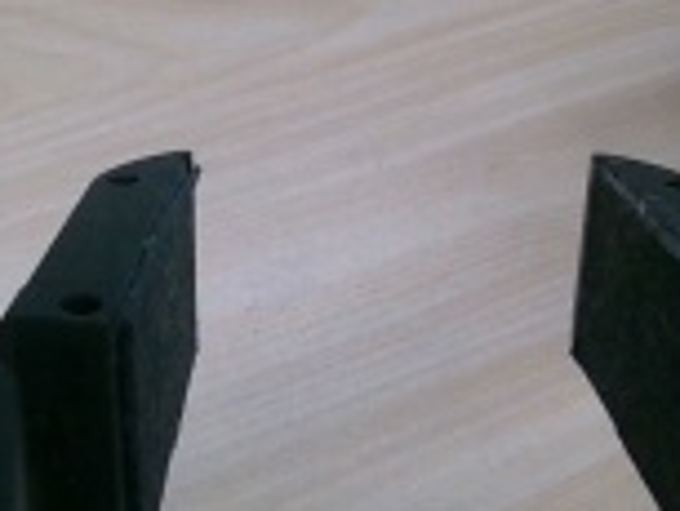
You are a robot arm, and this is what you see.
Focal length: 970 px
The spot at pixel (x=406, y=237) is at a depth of 21 cm.
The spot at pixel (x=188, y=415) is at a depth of 18 cm.
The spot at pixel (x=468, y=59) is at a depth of 25 cm.
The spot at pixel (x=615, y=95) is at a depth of 26 cm.
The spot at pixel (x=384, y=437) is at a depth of 18 cm.
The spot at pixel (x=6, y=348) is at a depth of 8 cm.
